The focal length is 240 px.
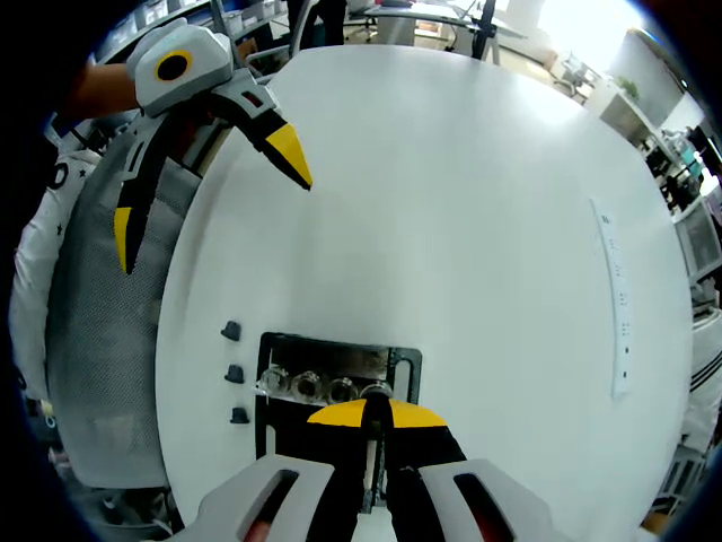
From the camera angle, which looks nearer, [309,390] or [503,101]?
[309,390]

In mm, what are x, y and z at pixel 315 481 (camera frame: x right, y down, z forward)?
(-15, 51, 46)

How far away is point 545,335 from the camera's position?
0.638ft

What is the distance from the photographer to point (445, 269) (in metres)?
0.213

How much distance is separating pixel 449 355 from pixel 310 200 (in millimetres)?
202

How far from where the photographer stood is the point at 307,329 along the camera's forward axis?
20.0 centimetres

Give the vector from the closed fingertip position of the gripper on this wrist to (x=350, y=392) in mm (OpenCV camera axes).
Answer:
(-17, 4, 13)

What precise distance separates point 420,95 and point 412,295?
1.072 feet

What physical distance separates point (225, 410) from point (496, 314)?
10.91 inches

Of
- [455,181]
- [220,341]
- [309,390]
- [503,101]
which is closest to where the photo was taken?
[309,390]

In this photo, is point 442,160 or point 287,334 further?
point 442,160

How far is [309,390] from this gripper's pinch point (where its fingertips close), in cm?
4.7

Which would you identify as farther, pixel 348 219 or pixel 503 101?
pixel 503 101

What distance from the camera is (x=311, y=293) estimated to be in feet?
0.684

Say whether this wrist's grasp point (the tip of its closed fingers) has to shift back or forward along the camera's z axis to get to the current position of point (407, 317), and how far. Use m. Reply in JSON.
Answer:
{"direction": "forward", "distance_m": 0.077}

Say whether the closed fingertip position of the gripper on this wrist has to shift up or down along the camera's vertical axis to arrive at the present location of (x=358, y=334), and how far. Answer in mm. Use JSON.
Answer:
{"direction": "up", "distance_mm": 21}

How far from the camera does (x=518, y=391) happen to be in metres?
0.182

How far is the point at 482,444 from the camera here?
0.170 meters

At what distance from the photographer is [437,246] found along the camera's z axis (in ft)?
0.718

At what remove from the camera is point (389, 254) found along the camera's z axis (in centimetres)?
21.7

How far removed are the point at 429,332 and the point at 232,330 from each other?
0.176 m

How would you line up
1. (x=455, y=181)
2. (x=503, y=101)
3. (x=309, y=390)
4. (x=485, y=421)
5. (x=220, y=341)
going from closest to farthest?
(x=309, y=390)
(x=485, y=421)
(x=220, y=341)
(x=455, y=181)
(x=503, y=101)

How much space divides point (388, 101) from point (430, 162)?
0.478 ft

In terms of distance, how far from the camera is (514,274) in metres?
0.211

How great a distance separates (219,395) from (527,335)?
0.307 metres

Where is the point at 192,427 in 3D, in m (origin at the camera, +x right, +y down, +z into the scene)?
(-0.195, 0.153, 0.172)

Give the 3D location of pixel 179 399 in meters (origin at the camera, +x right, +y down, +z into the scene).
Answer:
(-0.212, 0.124, 0.179)
